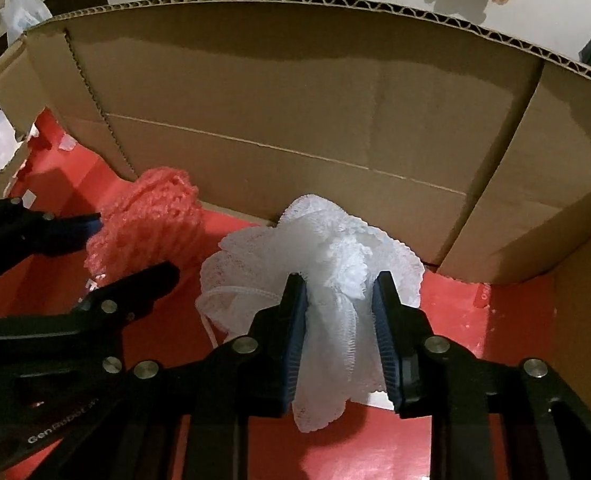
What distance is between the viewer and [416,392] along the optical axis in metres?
0.07

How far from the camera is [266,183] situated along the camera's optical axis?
164 mm

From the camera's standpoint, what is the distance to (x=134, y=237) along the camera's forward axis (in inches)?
5.58

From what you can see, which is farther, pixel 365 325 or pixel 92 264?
pixel 92 264

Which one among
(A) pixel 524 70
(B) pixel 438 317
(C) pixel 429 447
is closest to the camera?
(A) pixel 524 70

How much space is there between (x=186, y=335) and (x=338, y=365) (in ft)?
0.33

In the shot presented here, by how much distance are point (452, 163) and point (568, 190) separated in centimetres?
5.0

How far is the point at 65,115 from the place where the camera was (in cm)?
18.2

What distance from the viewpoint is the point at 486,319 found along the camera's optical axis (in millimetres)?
160

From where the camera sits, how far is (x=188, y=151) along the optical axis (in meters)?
0.17

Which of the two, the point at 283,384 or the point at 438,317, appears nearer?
the point at 283,384

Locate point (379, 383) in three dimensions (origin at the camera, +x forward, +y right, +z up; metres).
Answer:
(0.113, 0.030, -0.055)

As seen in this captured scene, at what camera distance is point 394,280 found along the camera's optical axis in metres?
0.11

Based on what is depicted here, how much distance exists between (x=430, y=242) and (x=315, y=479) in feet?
0.44

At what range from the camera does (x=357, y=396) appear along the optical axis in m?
0.15

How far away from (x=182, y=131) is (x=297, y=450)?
168 millimetres

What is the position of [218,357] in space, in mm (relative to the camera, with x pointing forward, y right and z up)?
(76, -19, -29)
